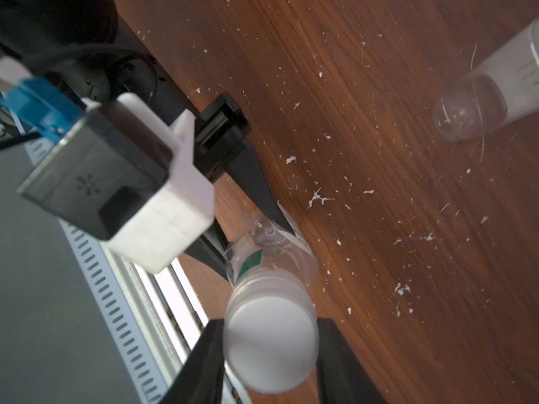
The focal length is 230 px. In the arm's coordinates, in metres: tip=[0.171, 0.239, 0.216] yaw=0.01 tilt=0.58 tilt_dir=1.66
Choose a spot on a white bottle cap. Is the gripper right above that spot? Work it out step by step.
White bottle cap: at (271, 346)
Going straight down, the gripper lands at: (262, 332)
Error right in the image ≈ 0.004 m
Error up in the image ≈ 0.000 m
Image right, in the arm's axes = (cos(yaw), sin(yaw)) = (cos(0.01), sin(0.01)) = (1.000, 0.010)
Image up, in the arm's axes = (-sin(yaw), cos(yaw)) = (-0.010, 1.000)
Move = error right × image right + error up × image up = 0.004 × (1.000, 0.010) + 0.000 × (-0.010, 1.000) = (0.004, 0.000) m
Goal = tip + move = (0.171, 0.239) + (0.004, 0.000) = (0.175, 0.239) m
Length of the move = √(0.004² + 0.000²) = 0.004 m
Lined up (within 0.02 m)? 0.004 < 0.02, so yes
